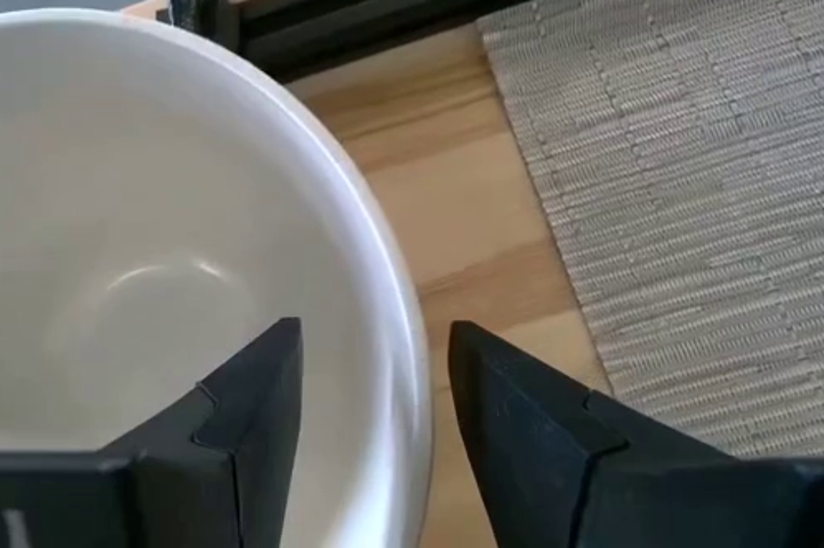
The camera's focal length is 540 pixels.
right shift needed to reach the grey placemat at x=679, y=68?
yes
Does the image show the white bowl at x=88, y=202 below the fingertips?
no
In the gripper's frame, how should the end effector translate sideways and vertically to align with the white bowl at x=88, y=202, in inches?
3.0 inches left, 0.8 inches up
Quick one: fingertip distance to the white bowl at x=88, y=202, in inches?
about 3.6 inches
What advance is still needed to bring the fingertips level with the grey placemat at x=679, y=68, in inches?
about 3.2 inches
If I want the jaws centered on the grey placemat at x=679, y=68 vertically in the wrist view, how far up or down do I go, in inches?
2.1 inches up
